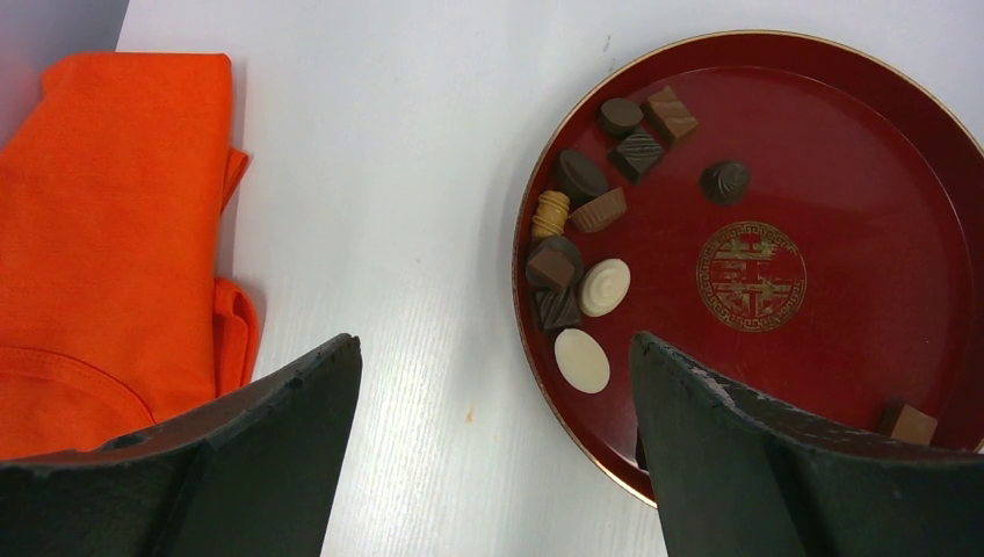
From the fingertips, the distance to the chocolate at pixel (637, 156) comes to 8 inches.
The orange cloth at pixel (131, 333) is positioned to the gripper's left.
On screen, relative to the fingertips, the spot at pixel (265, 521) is lower.
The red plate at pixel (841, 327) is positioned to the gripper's right.
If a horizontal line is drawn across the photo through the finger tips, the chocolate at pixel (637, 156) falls above it.
